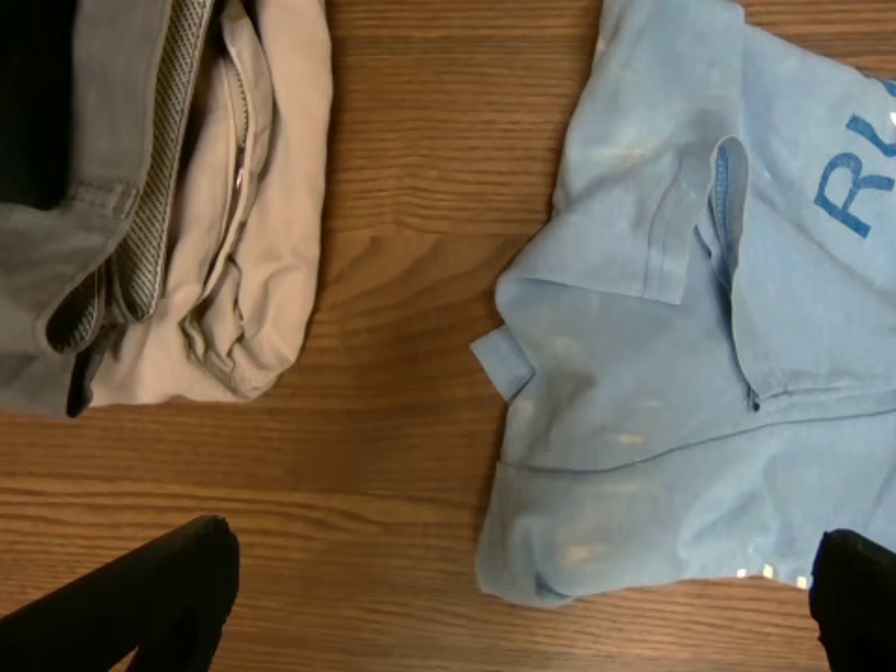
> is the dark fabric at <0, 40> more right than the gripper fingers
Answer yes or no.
no
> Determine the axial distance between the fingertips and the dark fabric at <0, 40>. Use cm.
About 11.7 cm along the axis.
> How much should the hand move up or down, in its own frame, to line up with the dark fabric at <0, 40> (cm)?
Should be 7.3 cm up.
